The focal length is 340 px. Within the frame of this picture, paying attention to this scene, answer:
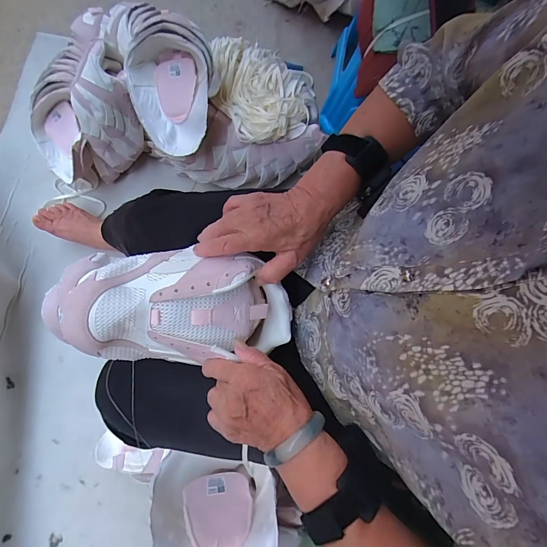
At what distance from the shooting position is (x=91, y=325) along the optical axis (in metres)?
0.315

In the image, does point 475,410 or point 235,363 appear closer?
point 475,410

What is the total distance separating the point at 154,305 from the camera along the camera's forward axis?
1.099 feet

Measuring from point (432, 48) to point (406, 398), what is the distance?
0.315 metres

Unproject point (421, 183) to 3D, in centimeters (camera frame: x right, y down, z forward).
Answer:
(11.6, -7.2, 27.3)

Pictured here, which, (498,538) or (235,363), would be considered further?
(235,363)

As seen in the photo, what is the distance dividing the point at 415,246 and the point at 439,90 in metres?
0.163

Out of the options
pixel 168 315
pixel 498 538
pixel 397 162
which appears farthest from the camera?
pixel 397 162

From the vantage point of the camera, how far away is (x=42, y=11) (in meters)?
0.945

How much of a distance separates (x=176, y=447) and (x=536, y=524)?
1.106 feet

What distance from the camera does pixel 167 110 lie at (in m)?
0.658

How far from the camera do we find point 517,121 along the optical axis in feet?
0.733

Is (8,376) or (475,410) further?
(8,376)

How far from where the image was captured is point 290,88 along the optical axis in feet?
2.458

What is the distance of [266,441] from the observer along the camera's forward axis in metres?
0.321

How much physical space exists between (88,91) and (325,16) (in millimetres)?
731

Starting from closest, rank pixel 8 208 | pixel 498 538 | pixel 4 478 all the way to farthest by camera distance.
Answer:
1. pixel 498 538
2. pixel 4 478
3. pixel 8 208

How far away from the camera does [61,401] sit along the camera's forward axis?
2.418 feet

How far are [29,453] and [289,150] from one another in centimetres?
83.3

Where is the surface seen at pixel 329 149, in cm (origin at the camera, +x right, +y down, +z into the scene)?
(5.9, -13.4, 35.9)

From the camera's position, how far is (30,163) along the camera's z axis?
32.05 inches

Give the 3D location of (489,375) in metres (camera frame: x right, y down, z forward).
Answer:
(0.120, 0.056, 0.203)

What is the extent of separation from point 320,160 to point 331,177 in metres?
0.029
